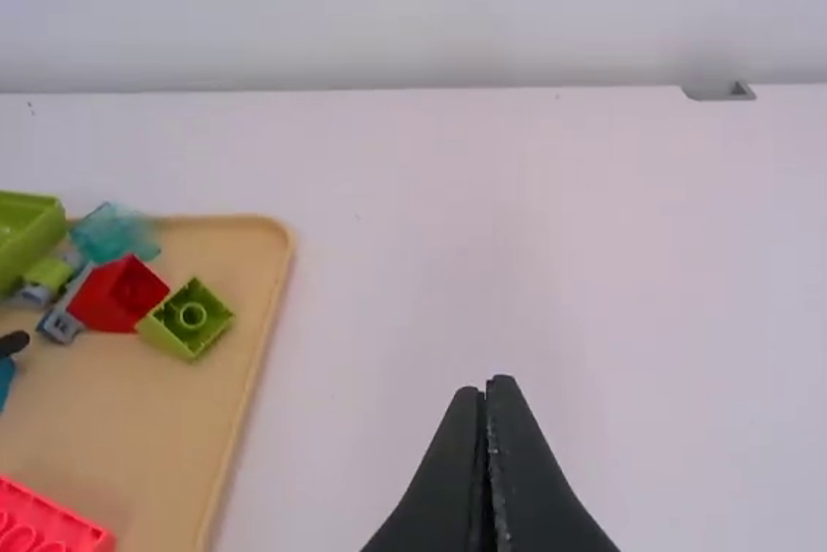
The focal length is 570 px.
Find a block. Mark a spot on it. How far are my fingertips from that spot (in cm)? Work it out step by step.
Where the fingertips would meet: at (483, 413), depth ~ 9.5 cm
Block: at (186, 324), depth ~ 29.5 cm
Forward = object depth - fingertip depth = 29.5 - 9.5 = 20.0 cm
Right of the fingertips ~ -15.4 cm
Down from the fingertips ~ 2.7 cm
Total distance = sqrt(forward**2 + right**2 + down**2) = sqrt(20.0**2 + (-15.4)**2 + 2.7**2) = 25.4 cm
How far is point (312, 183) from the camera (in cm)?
42.5
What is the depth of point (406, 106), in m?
0.52
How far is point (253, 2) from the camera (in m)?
0.51
